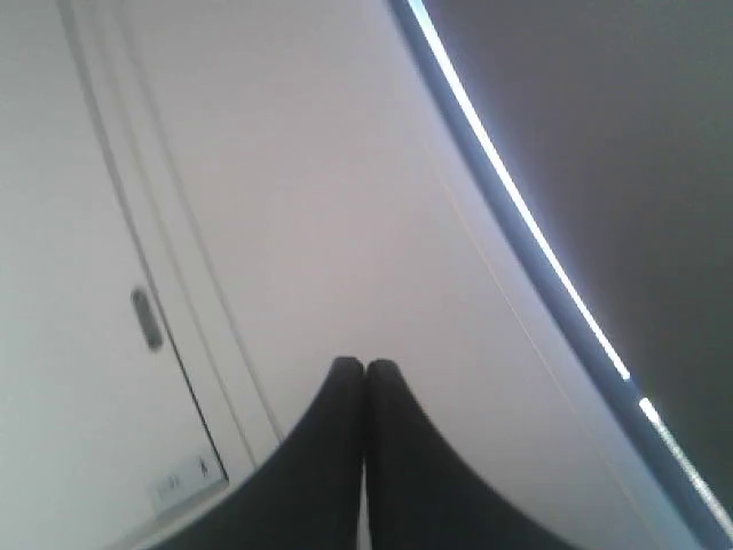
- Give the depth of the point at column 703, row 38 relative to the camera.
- 63 centimetres
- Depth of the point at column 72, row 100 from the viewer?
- 79 centimetres
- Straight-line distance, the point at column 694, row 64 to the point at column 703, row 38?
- 3 centimetres
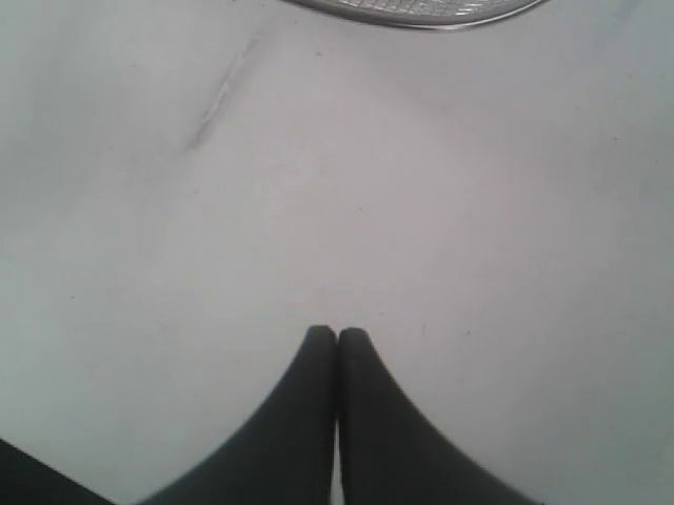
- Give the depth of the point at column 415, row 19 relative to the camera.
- 26 centimetres
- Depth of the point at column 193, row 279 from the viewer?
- 32 centimetres
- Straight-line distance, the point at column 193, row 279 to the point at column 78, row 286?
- 7 centimetres
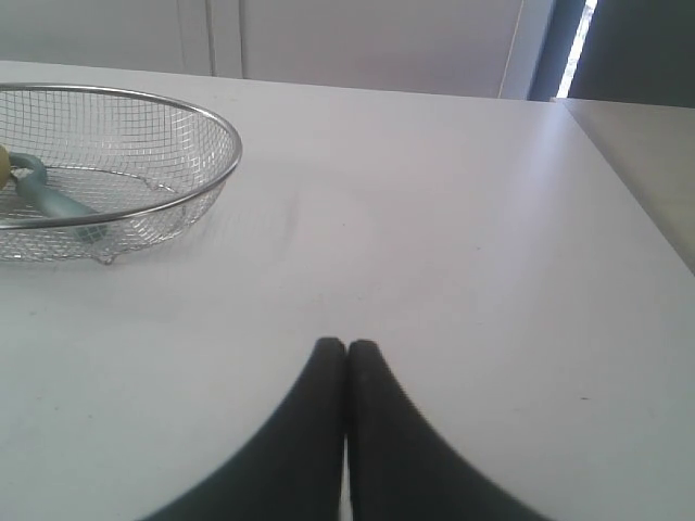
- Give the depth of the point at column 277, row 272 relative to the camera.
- 39 centimetres
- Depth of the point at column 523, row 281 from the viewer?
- 39 centimetres
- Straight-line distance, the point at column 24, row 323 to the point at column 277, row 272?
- 16 centimetres
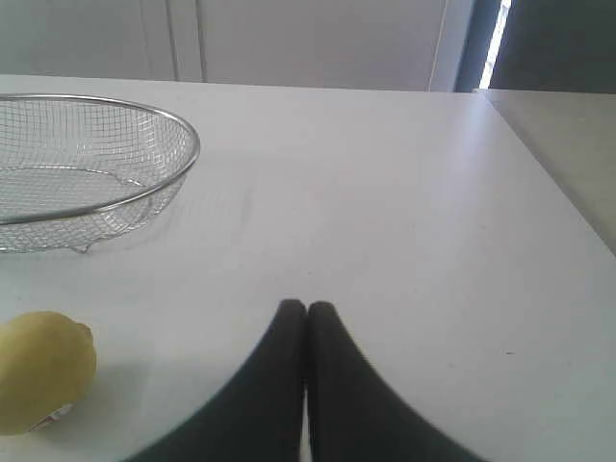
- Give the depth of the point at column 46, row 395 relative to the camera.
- 24 centimetres
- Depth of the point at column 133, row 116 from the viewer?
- 46 centimetres
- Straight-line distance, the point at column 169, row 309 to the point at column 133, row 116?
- 21 centimetres
